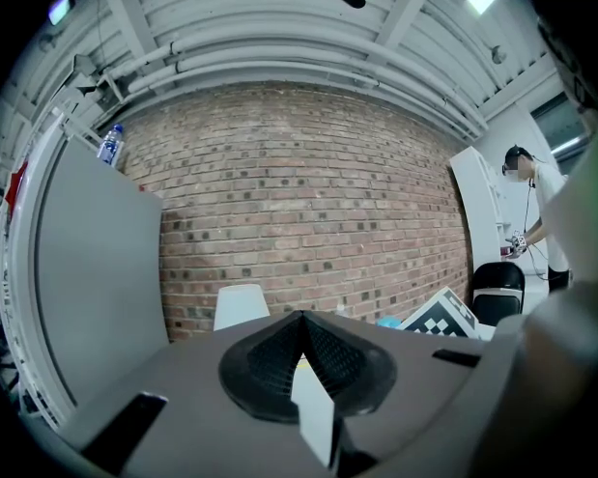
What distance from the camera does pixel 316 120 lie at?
2.518 ft

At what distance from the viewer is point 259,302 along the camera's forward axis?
461 mm

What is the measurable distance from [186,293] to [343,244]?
76.9cm

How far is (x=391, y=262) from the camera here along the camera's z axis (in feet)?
2.31

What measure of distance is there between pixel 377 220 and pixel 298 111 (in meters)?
0.84

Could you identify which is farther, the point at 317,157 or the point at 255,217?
the point at 317,157

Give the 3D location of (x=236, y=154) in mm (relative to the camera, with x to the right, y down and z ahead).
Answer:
(-328, -439, 667)

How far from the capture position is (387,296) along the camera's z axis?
678 millimetres

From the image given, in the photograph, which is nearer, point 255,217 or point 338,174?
point 255,217

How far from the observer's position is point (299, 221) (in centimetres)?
66.6

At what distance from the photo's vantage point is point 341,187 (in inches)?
28.31

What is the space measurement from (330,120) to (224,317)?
1.18 m

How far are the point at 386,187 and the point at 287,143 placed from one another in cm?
62.7

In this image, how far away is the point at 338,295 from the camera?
2.118 feet

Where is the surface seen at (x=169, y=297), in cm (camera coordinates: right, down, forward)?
(-61.5, 28.1, 53.3)

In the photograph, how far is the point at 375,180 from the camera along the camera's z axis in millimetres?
759

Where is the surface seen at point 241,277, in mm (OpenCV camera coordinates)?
(-251, 168, 599)

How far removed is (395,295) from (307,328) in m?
0.82

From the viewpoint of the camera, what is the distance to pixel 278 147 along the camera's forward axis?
27.70 inches

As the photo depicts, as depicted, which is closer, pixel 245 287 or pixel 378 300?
pixel 245 287

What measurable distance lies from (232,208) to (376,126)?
44.69 inches

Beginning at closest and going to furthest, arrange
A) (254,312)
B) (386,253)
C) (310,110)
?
(254,312), (386,253), (310,110)

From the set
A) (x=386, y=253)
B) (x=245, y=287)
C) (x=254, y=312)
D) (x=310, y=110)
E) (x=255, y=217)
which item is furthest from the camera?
(x=310, y=110)
